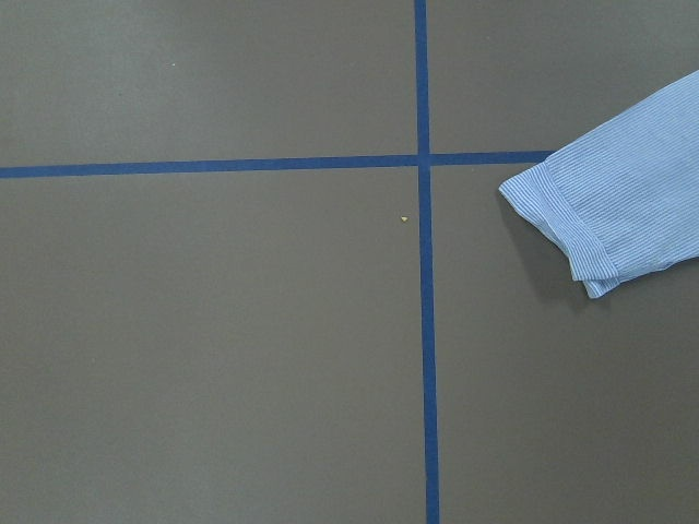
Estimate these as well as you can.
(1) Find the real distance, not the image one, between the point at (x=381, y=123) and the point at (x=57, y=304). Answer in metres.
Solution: I'd say 0.314 m.
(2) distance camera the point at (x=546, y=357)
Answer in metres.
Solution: 0.397 m or so.
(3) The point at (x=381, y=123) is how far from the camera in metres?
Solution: It's roughly 0.430 m from the lens.
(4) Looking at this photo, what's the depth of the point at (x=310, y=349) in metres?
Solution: About 0.410 m from the camera.
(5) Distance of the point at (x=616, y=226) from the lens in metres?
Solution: 0.401 m or so.
